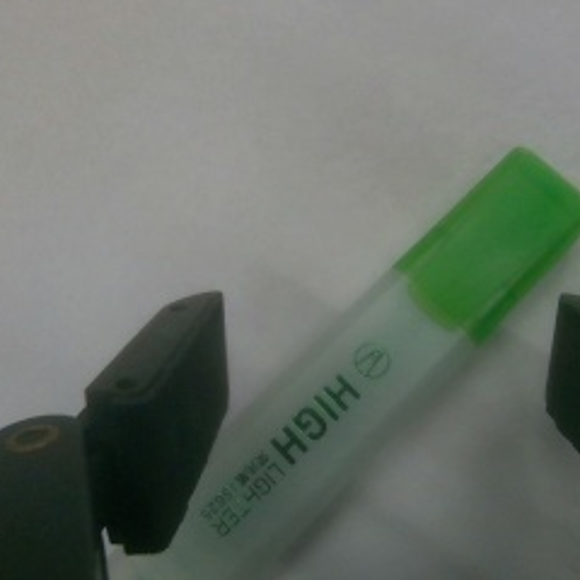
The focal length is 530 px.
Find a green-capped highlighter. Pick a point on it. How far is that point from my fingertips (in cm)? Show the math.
Where the fingertips would meet: at (381, 320), depth ≈ 11.2 cm
Green-capped highlighter: at (293, 445), depth ≈ 9.9 cm
Forward = object depth − fingertip depth = 9.9 − 11.2 = -1.3 cm
Right of the fingertips ≈ -1.8 cm
Down from the fingertips ≈ 2.3 cm
Straight-line distance = √(forward² + right² + down²) = √((-1.3)² + (-1.8)² + 2.3²) = 3.2 cm
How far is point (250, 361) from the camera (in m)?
0.12
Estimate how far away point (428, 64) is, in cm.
13.4
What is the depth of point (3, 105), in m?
0.14
